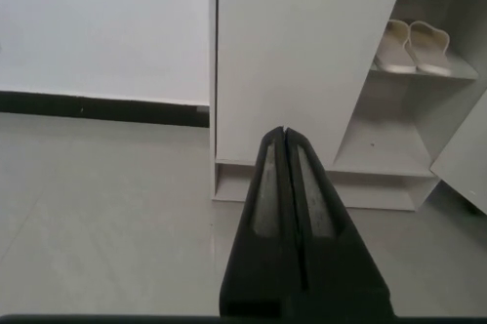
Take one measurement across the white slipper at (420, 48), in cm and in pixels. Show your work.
Physical size ~ 8.8 cm
Opposite edges: (406, 48), (447, 48)
Size in the image = 447 - 406 = 41 px
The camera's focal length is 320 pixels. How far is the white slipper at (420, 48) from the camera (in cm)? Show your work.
Distance from the camera = focal length * physical size / size in the image = 320 * 8.8 / 41 = 68.7 cm
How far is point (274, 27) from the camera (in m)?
0.48
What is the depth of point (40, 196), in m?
0.76
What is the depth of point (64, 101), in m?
0.91
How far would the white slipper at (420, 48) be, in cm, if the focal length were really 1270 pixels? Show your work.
Distance from the camera = focal length * physical size / size in the image = 1270 * 8.8 / 41 = 272.6 cm
